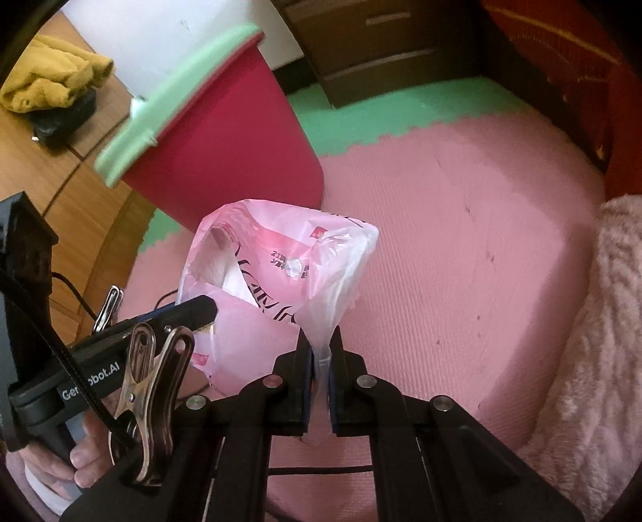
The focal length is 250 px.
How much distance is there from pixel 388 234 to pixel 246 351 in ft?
0.66

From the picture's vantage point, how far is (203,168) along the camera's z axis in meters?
0.20

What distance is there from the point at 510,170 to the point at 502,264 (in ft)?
0.50

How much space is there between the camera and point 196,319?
0.14 meters

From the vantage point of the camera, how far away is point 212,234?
172 mm

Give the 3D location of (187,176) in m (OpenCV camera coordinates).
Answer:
(-0.124, -0.086, 0.193)

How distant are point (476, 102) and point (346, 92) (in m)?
0.29

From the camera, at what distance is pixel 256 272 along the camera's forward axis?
0.493 ft

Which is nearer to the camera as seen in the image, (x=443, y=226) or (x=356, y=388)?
(x=356, y=388)

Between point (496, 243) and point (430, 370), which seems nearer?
point (430, 370)

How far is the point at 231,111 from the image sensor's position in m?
0.18

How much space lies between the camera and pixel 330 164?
15.26 inches

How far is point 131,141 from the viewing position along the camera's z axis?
132mm

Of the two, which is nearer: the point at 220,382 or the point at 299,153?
the point at 220,382

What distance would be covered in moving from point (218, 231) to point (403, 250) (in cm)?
18.4

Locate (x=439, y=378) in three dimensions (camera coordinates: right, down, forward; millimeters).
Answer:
(100, 91, 177)

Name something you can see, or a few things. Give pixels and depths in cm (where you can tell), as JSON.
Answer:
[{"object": "pink foam mat", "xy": [462, 225], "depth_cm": 23.7}, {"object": "yellow cloth", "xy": [52, 80]}, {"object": "green strip", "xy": [361, 117], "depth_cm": 44.1}, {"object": "fluffy pink blanket", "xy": [602, 341]}]

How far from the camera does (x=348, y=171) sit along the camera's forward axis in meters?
0.36
